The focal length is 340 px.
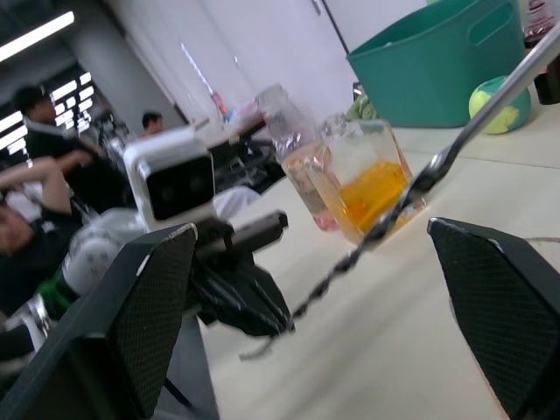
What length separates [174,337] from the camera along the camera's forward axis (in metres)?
0.083

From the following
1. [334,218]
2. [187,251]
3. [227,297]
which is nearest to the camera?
[187,251]

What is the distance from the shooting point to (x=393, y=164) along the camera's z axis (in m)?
0.370

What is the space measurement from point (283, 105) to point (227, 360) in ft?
0.956

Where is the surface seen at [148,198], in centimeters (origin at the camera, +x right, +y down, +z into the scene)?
(-7.4, -0.4, 19.3)

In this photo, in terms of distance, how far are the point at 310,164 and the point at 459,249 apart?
28.8 centimetres

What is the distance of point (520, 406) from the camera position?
0.221 feet

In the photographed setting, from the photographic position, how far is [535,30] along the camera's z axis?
16.05 inches

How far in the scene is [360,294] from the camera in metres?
0.328

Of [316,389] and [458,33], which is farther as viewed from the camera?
[458,33]

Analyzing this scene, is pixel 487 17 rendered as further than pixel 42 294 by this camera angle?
Yes

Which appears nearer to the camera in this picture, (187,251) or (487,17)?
(187,251)

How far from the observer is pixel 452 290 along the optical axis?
0.092 m

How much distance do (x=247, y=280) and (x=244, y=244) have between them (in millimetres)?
41

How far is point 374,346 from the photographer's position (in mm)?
273

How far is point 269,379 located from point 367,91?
0.533 meters

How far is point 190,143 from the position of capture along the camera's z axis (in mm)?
201

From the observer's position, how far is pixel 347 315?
314mm

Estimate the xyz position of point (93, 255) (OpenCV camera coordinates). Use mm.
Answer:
(-148, 39, 270)

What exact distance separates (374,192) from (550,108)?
272 millimetres

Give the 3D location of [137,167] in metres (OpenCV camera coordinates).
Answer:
(-0.078, -0.021, 0.188)

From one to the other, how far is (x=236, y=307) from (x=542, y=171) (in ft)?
1.128

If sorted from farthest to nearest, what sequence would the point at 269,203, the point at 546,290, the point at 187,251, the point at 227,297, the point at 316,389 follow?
the point at 269,203 > the point at 316,389 > the point at 227,297 > the point at 187,251 > the point at 546,290
